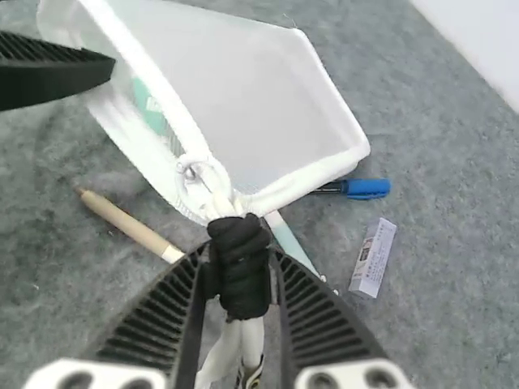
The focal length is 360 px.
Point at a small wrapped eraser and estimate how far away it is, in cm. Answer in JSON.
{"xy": [373, 258], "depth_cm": 28.2}
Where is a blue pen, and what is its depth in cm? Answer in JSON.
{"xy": [361, 189], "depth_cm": 29.6}
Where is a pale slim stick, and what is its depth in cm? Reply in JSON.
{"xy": [285, 235], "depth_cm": 26.8}
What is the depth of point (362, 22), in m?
0.375
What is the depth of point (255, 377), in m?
0.135
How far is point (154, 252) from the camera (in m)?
0.244
